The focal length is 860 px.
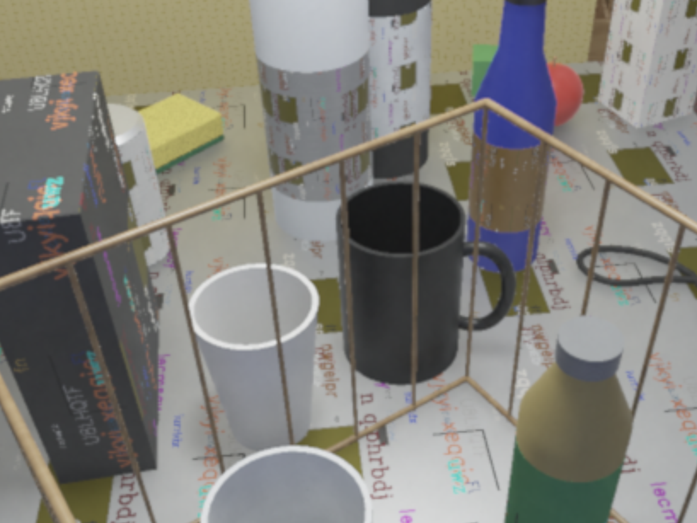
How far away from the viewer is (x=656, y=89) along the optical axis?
0.850m

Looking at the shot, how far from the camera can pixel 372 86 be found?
75.9 centimetres

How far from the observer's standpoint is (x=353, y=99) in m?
0.676

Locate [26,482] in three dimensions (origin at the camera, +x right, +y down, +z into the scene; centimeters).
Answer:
(-20.6, 14.2, 55.3)

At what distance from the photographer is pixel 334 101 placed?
66.6cm

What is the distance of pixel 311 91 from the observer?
658mm

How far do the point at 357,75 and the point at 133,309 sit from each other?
25.0 cm

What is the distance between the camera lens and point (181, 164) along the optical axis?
85.0 cm

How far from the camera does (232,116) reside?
36.26 inches

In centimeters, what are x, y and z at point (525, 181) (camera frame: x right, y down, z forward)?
(13.3, -6.0, 64.8)

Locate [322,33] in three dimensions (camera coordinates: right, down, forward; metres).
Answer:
(-0.018, -0.163, 0.632)

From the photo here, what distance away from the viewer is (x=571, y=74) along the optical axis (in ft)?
2.786

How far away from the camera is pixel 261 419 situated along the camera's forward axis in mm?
538
